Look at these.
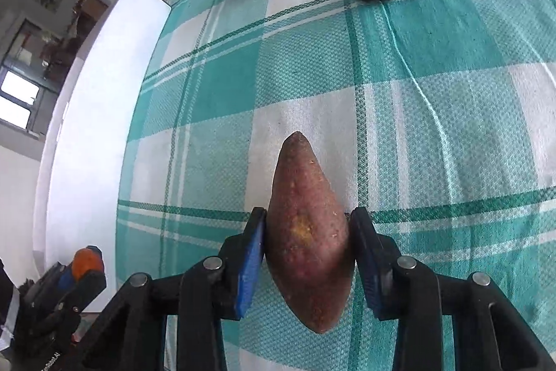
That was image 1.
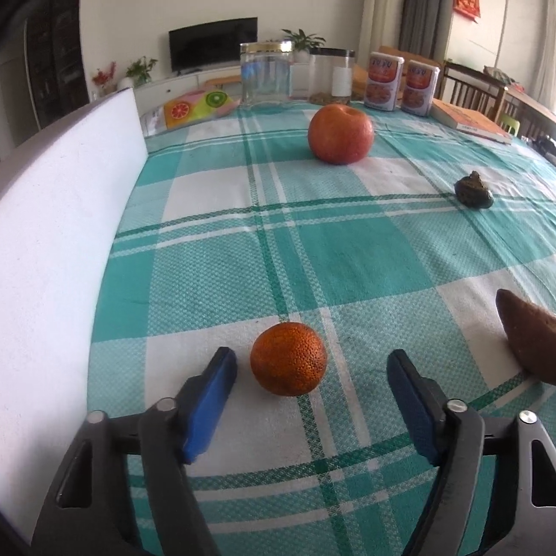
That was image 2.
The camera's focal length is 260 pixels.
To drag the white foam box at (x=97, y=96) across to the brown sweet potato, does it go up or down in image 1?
down
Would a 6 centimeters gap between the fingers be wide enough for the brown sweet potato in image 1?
Yes.
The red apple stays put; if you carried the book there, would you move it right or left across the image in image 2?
left
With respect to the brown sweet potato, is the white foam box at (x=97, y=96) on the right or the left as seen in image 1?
left
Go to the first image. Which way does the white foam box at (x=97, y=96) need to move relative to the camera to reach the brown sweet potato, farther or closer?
closer
